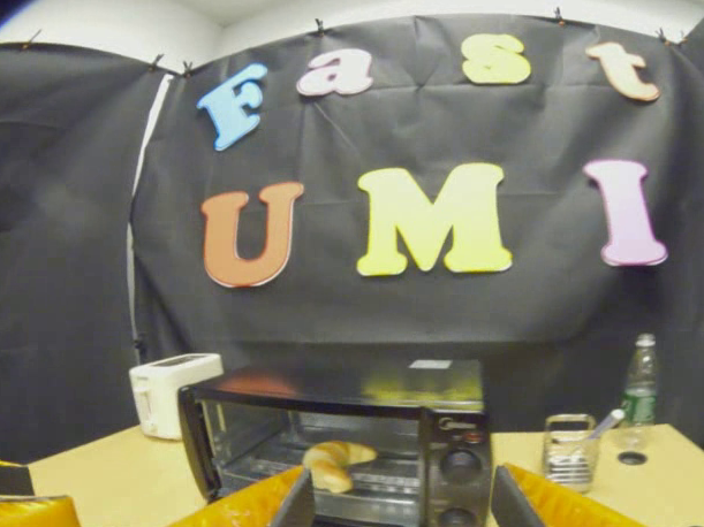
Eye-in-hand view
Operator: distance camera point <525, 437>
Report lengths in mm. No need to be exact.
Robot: It's 530 mm away.
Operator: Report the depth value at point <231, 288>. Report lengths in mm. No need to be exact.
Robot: About 970 mm from the camera.
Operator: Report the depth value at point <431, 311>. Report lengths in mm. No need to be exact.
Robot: 800 mm from the camera.
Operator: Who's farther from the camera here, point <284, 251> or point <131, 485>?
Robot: Farther: point <284, 251>
